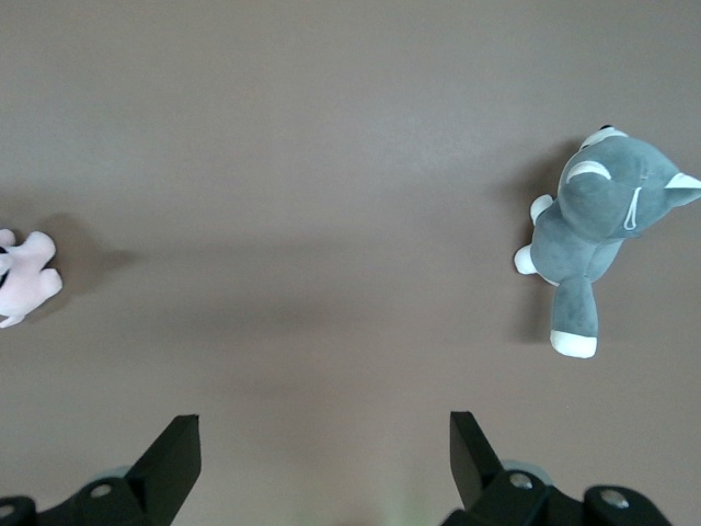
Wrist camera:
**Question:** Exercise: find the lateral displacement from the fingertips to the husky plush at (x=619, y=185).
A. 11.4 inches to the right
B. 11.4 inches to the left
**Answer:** A

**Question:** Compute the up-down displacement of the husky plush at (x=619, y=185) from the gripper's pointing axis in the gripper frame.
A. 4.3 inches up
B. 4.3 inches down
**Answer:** A

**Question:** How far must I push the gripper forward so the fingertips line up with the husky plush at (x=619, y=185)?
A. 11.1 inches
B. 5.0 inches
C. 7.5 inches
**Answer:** A

